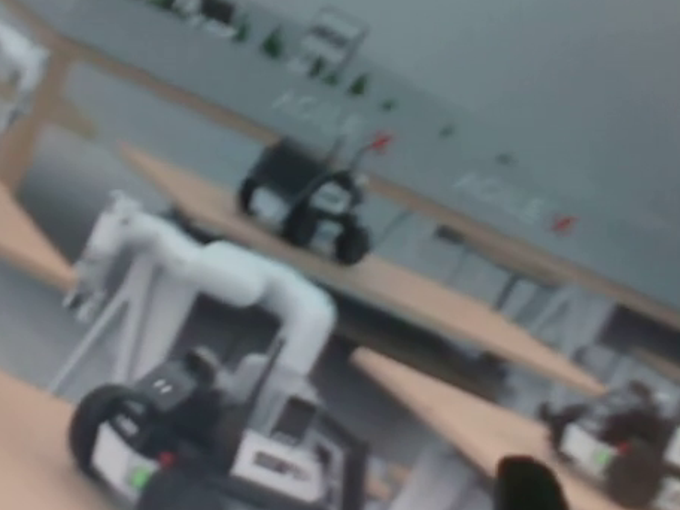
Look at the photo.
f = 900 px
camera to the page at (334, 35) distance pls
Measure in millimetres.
170 millimetres

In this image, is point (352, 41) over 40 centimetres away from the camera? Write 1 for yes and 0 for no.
0

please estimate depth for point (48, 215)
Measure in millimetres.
189 millimetres

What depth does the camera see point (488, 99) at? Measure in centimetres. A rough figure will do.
16 centimetres

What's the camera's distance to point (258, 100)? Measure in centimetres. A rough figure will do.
17 centimetres

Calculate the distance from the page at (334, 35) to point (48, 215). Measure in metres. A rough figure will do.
0.07 metres

